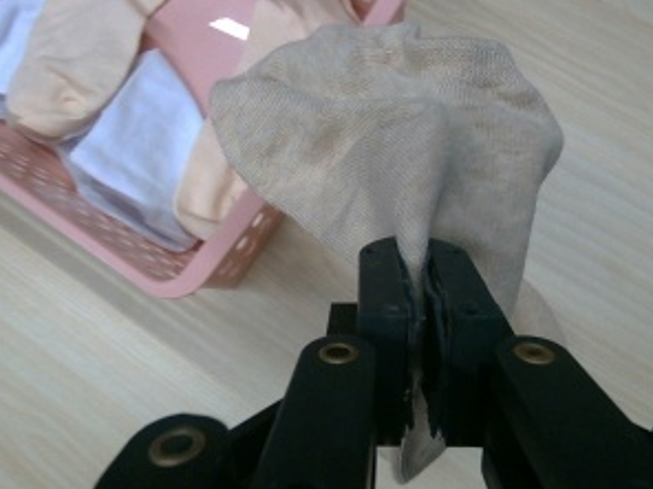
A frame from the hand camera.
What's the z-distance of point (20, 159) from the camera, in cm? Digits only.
29.2
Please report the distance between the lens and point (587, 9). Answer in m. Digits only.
0.289
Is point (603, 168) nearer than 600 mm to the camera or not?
yes
